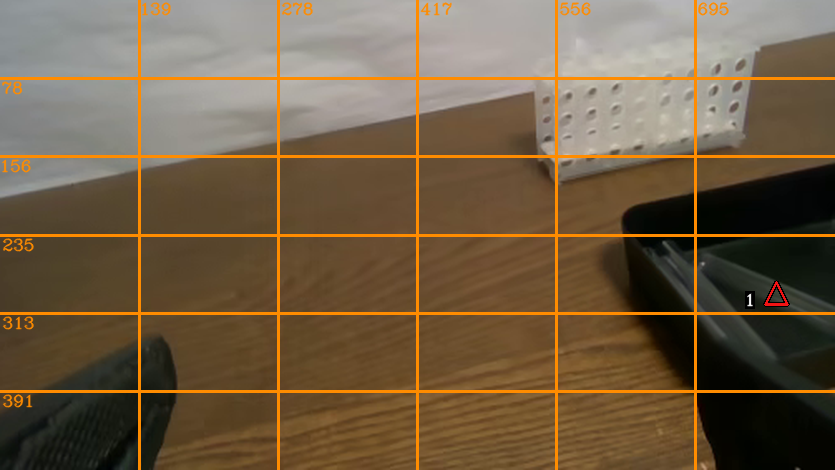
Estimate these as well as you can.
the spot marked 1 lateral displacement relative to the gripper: Right: 0.199 m
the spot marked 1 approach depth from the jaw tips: 0.203 m
